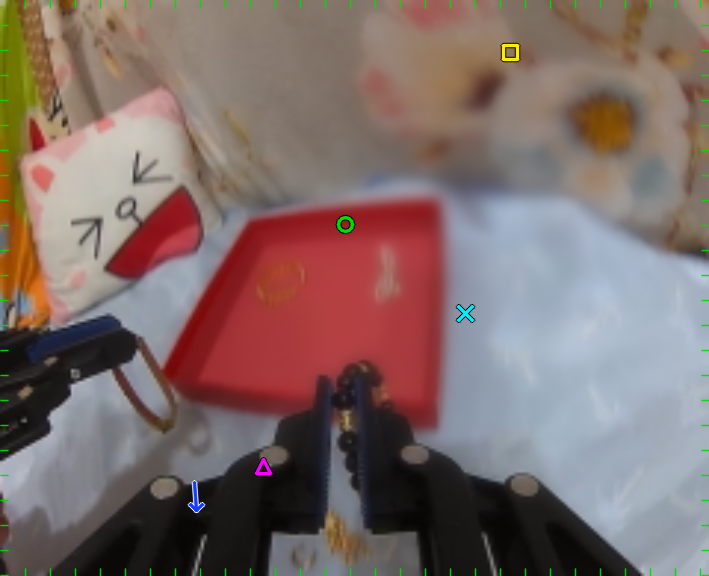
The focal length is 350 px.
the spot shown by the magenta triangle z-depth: 7.2cm
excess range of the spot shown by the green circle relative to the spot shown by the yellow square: 17.8cm
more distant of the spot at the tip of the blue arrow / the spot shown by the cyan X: the spot shown by the cyan X
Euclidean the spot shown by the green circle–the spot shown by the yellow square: 26.9cm
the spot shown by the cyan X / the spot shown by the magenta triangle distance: 27.4cm
